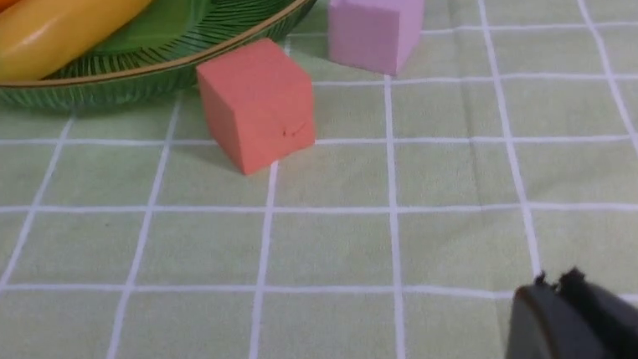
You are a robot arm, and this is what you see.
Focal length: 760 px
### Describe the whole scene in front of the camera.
A pale green surface marked with a grid of white lines fills most of the view. A salmon-red block and a light purple block sit near the top, beside a green dish with a long yellow-orange object in it. A dark, blurry part, probably the gripper, shows at the lower right corner.

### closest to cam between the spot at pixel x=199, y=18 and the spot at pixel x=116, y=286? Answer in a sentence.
The spot at pixel x=116, y=286 is nearer.

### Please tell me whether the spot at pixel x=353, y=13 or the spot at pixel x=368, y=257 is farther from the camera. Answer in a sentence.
The spot at pixel x=353, y=13 sits farther back.

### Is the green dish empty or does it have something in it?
It has something in it.

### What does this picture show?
It shows two coloured blocks and a green dish holding a yellow-orange object on a pale green surface with a white grid.

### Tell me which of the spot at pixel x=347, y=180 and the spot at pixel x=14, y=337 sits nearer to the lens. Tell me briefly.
The spot at pixel x=14, y=337, by the look of it.

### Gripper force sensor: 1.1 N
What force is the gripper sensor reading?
The gripper force sensor reads 1.1 N.

